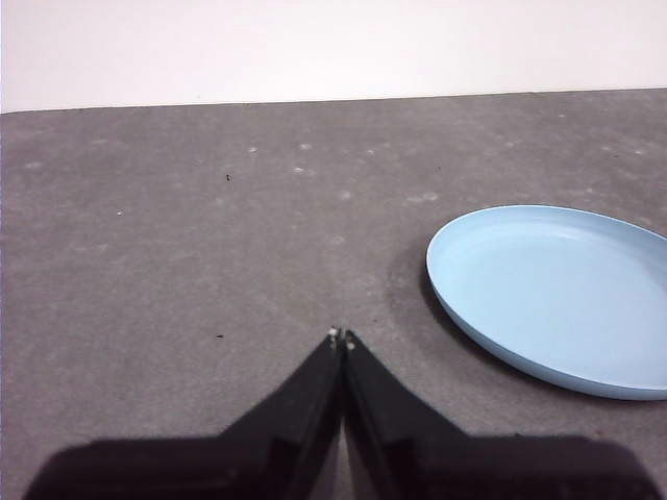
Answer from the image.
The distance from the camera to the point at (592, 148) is 59.9 centimetres.
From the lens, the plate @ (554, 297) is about 33.3 centimetres away.
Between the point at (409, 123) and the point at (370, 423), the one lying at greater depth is the point at (409, 123).
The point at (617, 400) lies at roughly 26.4 centimetres from the camera.
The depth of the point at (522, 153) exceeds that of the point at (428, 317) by 26.0 centimetres.
